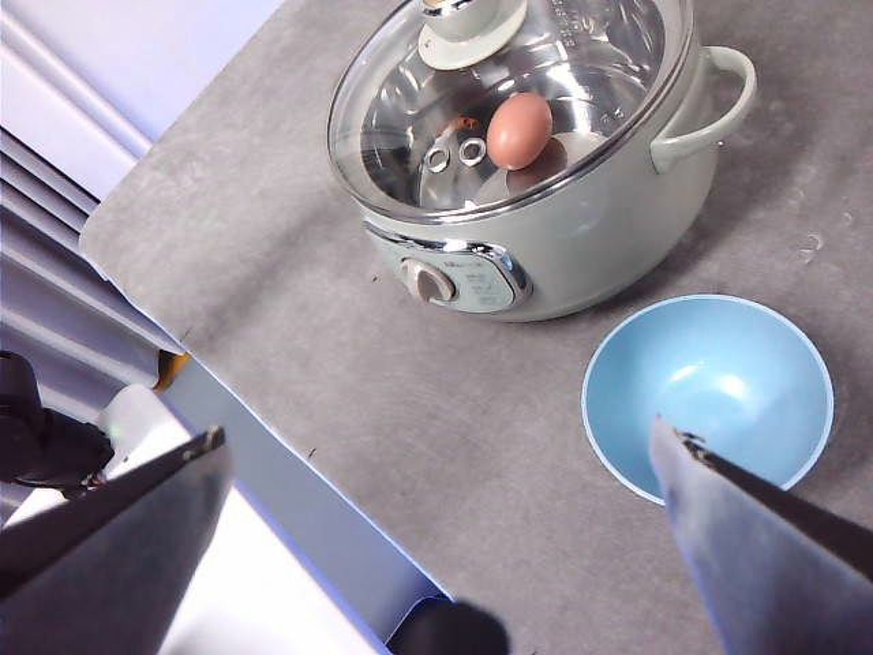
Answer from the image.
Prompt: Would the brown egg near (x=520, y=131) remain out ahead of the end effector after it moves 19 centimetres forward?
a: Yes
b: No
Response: a: Yes

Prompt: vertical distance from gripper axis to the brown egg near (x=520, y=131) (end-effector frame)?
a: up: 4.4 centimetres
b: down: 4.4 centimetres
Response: a: up: 4.4 centimetres

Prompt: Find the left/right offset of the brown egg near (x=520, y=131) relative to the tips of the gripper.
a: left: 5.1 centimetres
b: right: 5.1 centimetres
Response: b: right: 5.1 centimetres

